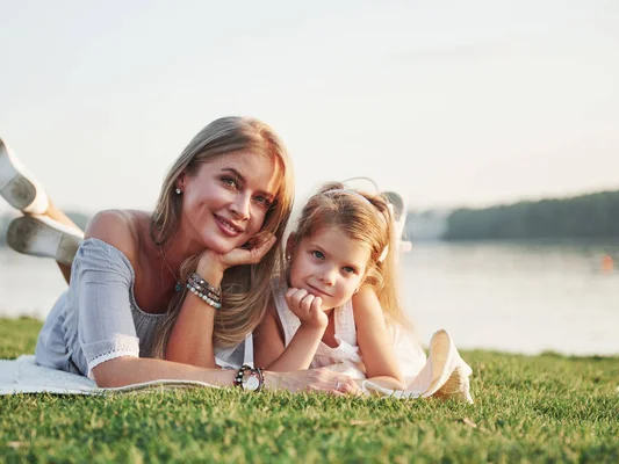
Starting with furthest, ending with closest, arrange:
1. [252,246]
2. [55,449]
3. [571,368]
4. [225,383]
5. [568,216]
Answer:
[568,216] > [571,368] > [252,246] > [225,383] > [55,449]

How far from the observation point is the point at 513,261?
148ft

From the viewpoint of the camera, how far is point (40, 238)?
6.40 m

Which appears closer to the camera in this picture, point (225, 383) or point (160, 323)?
point (225, 383)

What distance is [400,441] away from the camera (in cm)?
258

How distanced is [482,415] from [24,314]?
11309 millimetres

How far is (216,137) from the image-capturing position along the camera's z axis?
14.1ft

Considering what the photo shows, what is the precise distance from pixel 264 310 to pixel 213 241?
61 cm

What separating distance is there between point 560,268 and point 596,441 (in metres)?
36.2

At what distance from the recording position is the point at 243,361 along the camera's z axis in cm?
468

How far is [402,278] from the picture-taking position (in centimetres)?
514

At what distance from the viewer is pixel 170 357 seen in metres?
4.30

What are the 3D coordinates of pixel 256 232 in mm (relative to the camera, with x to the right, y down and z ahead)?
(-334, 4, 4426)

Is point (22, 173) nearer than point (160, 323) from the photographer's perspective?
No

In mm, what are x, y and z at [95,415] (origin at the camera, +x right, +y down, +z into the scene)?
(-887, 764, 2936)

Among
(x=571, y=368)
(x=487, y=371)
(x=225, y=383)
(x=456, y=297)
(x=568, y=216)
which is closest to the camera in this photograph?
(x=225, y=383)

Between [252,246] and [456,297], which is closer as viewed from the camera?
[252,246]

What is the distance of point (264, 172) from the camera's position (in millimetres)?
4271

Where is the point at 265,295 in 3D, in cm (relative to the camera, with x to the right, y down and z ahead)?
(-28, 41, 455)

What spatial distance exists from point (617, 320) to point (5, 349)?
16.2 meters

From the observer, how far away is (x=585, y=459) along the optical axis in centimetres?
259

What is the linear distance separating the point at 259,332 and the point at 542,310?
18.4 metres

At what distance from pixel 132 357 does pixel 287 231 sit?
126cm
